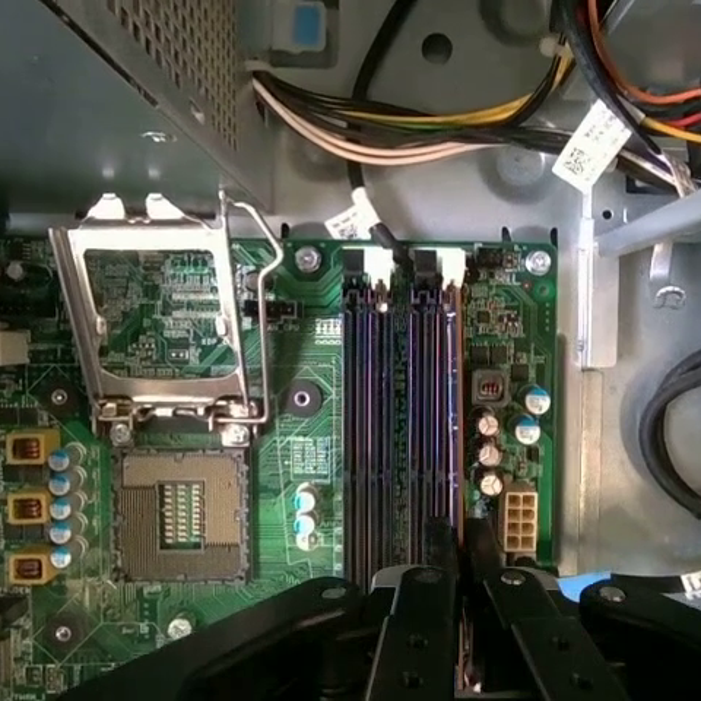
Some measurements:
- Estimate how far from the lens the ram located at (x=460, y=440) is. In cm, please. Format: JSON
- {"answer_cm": 16.9}
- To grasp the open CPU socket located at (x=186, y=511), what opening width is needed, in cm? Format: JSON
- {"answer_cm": 4.0}
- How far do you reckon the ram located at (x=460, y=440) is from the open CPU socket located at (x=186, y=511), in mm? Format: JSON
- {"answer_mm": 89}
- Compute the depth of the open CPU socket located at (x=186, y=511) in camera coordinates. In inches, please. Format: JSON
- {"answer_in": 7.1}
